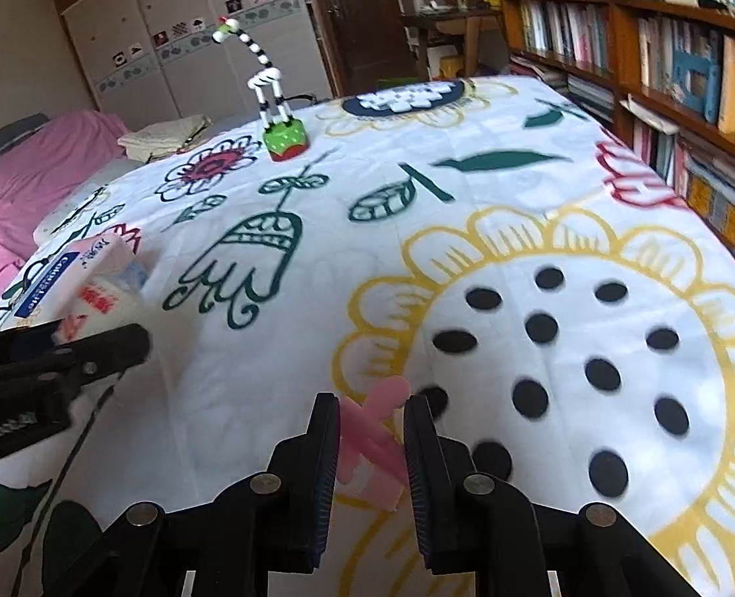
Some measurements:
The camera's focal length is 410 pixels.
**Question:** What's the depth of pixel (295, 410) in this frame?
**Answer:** roughly 180 mm

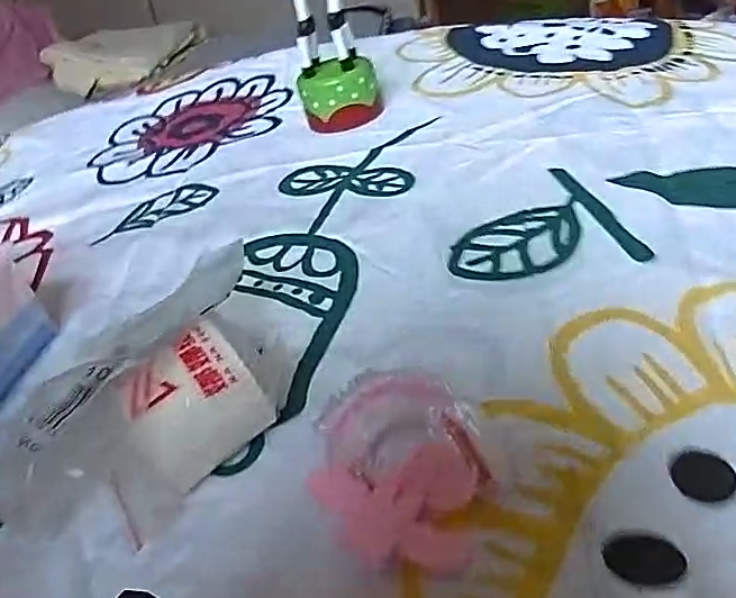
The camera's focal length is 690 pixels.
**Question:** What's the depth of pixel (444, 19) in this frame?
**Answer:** roughly 3417 mm

